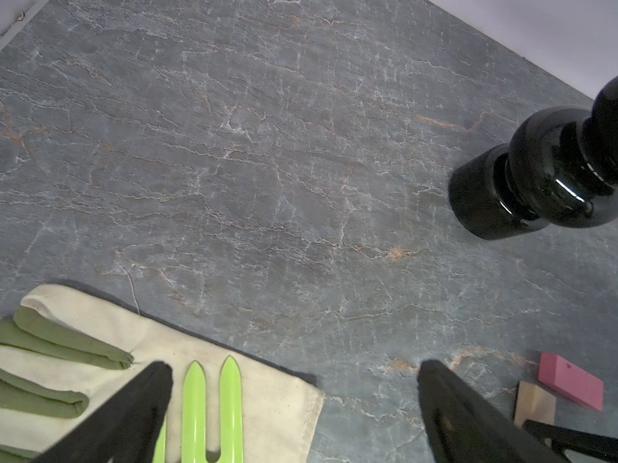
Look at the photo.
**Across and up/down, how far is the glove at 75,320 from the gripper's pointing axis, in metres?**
left by 0.157; down by 0.055

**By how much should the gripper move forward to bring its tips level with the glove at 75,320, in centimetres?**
7.9

